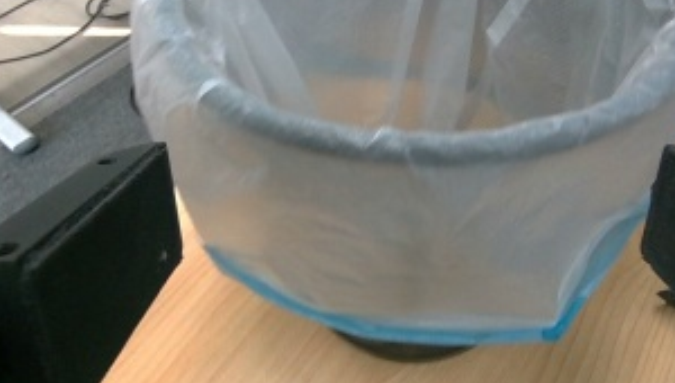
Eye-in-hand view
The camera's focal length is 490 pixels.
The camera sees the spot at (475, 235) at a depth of 17 cm.
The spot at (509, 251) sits 19 cm from the camera.
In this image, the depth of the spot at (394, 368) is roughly 37 cm.
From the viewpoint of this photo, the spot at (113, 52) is 172 cm away.
